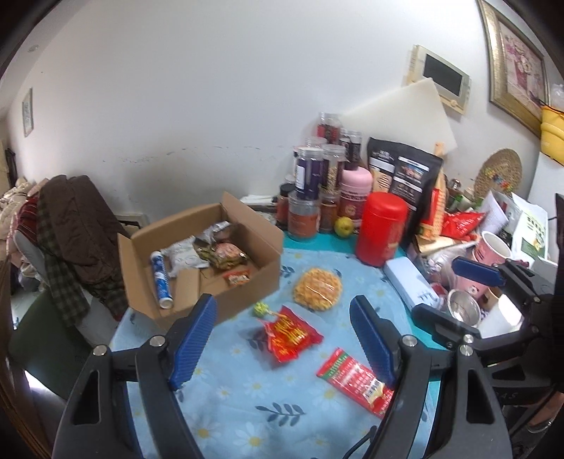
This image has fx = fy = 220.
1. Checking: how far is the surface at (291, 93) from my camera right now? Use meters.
Estimated at 0.522 m.
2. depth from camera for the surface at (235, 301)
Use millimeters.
Roughly 331 mm from the viewpoint.
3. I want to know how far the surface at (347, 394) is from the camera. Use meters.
Roughly 0.240 m from the viewpoint.
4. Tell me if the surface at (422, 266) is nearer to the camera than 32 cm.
No.
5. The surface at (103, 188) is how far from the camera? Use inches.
That's 31.6 in.
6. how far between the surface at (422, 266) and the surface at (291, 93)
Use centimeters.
Roughly 57.2 cm.
